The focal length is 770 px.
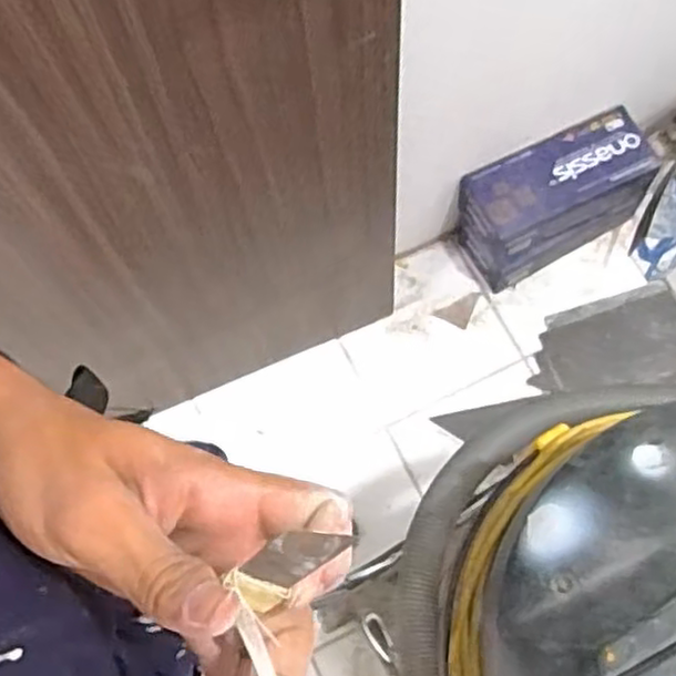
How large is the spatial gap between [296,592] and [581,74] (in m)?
1.382

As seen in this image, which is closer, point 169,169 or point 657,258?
point 169,169

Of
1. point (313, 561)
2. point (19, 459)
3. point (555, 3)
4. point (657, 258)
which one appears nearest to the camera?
point (313, 561)

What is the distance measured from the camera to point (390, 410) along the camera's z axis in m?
1.529

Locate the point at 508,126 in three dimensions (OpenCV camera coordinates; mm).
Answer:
(311, -381, 1428)

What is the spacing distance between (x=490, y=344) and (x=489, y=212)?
0.916 feet

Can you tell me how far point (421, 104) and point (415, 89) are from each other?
0.035m

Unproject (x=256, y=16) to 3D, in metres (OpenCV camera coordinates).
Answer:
(-0.074, -0.297, 0.755)

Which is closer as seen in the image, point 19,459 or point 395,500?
point 19,459

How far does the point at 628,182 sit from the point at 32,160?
105.3 centimetres

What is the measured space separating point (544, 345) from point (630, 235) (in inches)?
12.00

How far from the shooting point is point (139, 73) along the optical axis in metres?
0.762

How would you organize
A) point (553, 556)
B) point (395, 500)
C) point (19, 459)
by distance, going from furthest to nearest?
point (395, 500), point (553, 556), point (19, 459)

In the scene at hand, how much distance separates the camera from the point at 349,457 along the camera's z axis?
4.845 feet

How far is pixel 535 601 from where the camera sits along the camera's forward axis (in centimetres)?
50.9

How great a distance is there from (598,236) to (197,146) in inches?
40.68

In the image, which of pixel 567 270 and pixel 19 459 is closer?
pixel 19 459

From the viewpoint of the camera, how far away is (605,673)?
41.6 centimetres

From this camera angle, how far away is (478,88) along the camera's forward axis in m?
1.327

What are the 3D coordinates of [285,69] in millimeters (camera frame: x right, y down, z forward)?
(-52, -273, 824)

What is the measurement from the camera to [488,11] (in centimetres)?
120.6

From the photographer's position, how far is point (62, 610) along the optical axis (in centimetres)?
28.5

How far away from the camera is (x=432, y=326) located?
160.2 centimetres
